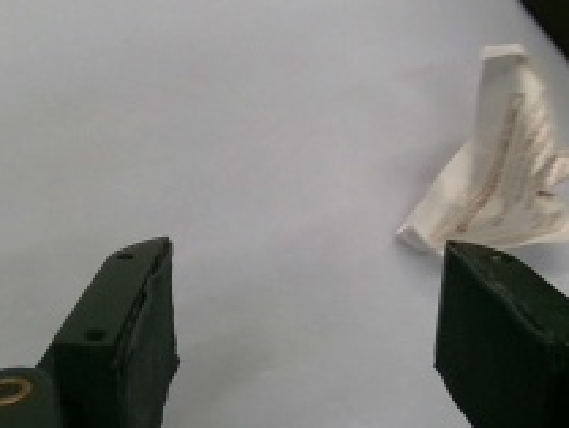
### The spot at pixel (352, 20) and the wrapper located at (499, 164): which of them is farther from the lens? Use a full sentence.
In terms of distance to the camera, between the spot at pixel (352, 20) and the wrapper located at (499, 164) the larger belongs to the spot at pixel (352, 20).

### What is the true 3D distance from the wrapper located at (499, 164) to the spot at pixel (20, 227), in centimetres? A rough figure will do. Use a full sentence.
The estimated distance from the spot at pixel (20, 227) to the wrapper located at (499, 164) is 12cm.

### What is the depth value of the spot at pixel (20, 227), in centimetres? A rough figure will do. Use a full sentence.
The z-distance from the camera to the spot at pixel (20, 227) is 14cm.

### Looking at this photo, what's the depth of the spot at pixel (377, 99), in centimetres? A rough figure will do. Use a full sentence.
The spot at pixel (377, 99) is at a depth of 17cm.

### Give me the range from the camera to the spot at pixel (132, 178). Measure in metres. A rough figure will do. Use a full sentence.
The spot at pixel (132, 178) sits 0.15m from the camera.

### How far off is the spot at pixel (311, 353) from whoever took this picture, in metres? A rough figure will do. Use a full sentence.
In this image, the depth of the spot at pixel (311, 353) is roughly 0.14m.

